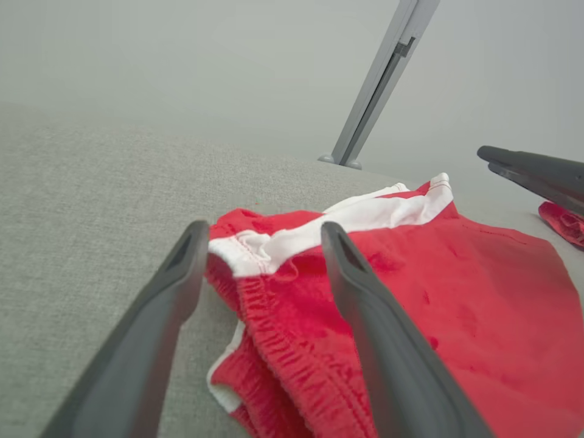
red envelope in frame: No
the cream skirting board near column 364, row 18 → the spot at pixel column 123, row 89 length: Not visible
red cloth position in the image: column 569, row 225
